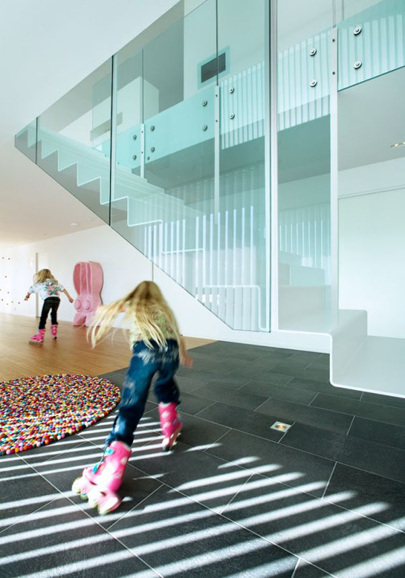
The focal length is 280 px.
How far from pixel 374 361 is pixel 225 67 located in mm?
2698

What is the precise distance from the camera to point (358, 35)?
268cm

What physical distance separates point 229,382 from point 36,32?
12.0 feet

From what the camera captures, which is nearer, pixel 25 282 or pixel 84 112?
pixel 84 112

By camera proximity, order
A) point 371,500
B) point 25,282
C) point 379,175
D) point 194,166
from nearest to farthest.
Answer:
1. point 371,500
2. point 194,166
3. point 379,175
4. point 25,282

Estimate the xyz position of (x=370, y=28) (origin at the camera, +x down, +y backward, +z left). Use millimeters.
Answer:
(-2412, -2633, -1559)

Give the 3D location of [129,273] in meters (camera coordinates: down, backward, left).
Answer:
(-0.40, -7.36, 1.89)

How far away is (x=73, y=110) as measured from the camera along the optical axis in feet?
11.1

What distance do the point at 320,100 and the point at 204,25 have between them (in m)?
1.32

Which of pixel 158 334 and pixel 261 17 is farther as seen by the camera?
pixel 261 17

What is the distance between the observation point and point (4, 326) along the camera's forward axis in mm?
7668

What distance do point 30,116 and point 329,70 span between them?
11.0ft

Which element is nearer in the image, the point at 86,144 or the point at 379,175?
the point at 86,144

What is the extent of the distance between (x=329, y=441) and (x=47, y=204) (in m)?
7.05

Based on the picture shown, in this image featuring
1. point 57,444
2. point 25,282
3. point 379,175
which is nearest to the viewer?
point 57,444

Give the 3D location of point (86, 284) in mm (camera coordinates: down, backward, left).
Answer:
(-114, -8031, 3288)

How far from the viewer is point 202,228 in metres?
2.21

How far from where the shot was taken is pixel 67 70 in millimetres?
2781

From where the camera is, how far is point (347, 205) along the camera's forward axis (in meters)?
4.77

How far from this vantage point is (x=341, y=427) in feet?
6.90

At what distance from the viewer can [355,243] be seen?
4.70 meters

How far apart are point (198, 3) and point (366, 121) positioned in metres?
2.36

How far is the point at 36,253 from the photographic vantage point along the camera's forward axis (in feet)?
36.2
